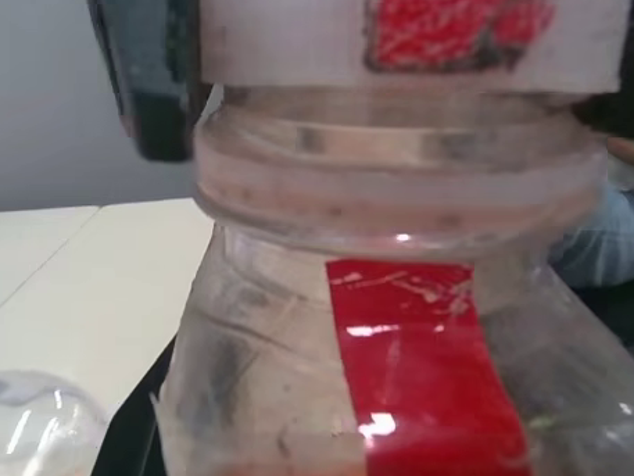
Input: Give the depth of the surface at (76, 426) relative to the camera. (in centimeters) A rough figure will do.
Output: 27 centimeters
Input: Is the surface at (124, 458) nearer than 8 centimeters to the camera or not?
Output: yes
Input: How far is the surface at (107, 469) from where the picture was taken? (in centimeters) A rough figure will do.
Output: 6 centimeters
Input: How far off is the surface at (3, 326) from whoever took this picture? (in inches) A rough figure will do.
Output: 15 inches
